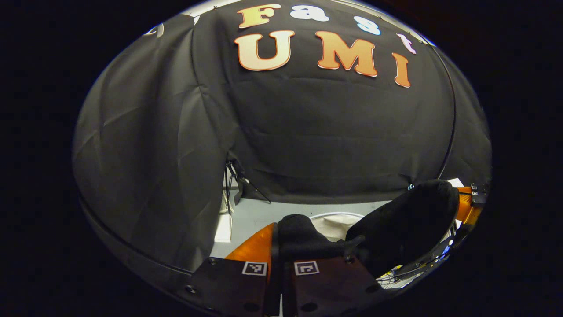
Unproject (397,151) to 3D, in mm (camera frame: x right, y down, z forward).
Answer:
(802, -67, 722)

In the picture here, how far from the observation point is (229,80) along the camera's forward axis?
2.134ft

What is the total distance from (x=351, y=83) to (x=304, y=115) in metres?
0.331

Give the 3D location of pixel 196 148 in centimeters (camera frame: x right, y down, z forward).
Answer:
(-47.3, -7.4, 68.5)

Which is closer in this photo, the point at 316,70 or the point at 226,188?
the point at 316,70

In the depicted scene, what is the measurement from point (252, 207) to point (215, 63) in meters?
1.167

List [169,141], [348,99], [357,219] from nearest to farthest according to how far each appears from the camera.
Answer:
[357,219], [169,141], [348,99]

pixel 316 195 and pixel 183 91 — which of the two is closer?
pixel 183 91

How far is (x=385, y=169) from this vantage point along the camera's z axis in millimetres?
819

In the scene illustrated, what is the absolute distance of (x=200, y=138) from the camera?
70.1 cm

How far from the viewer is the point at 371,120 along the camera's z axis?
0.655 m

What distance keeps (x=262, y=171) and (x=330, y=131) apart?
527mm

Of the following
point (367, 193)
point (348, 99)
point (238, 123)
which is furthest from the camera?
point (367, 193)

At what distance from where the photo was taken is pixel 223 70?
613mm

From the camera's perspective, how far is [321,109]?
66.6 centimetres

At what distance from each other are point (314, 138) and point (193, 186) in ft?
2.498

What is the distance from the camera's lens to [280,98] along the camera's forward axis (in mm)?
663

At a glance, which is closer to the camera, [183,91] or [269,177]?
[183,91]

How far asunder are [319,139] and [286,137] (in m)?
0.183

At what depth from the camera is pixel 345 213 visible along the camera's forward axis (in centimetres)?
46.3

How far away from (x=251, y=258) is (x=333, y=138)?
77.9cm

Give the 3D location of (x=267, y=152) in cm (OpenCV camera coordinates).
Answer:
(-8.4, -5.1, 86.3)

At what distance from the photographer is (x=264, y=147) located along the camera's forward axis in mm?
843
